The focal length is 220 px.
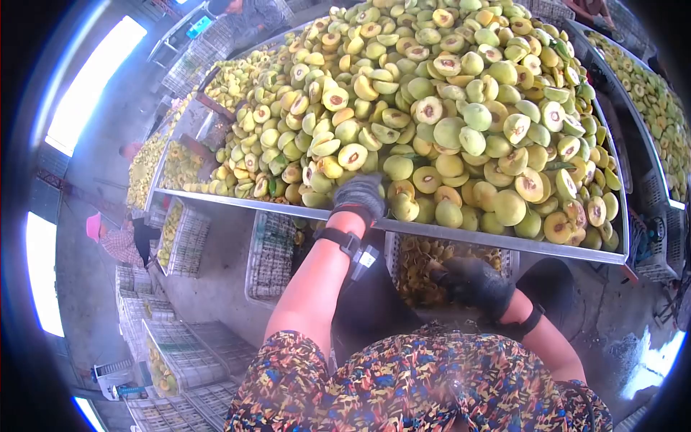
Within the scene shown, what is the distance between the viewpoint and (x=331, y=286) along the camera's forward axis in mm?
325

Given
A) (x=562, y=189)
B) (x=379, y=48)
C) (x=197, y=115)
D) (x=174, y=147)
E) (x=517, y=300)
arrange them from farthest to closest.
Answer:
(x=174, y=147), (x=197, y=115), (x=379, y=48), (x=562, y=189), (x=517, y=300)

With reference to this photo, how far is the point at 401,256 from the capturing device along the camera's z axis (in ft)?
2.123

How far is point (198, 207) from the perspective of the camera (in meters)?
1.178

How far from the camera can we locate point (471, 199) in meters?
0.411

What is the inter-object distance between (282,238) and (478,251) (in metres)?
0.763

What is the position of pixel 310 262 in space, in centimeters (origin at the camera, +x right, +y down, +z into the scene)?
(-8.5, 6.2, 33.4)

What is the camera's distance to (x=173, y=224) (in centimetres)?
110.1

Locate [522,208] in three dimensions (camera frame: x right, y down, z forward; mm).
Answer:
(278, -26, 322)

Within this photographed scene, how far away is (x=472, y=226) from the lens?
40.0cm

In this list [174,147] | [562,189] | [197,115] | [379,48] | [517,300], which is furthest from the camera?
[174,147]

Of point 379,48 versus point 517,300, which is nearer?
point 517,300

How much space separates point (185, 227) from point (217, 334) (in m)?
0.706

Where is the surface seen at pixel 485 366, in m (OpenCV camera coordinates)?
(0.133, 0.159, 0.181)

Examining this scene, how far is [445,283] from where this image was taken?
33.5 cm

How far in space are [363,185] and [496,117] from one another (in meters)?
0.283

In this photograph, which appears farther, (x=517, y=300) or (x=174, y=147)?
(x=174, y=147)

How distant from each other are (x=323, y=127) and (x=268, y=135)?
0.187 metres

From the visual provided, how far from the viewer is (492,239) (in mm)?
350

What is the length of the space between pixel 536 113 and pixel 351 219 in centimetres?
39.5

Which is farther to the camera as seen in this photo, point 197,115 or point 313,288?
point 197,115

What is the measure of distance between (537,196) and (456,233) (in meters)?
0.175

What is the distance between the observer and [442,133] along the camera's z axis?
1.195ft
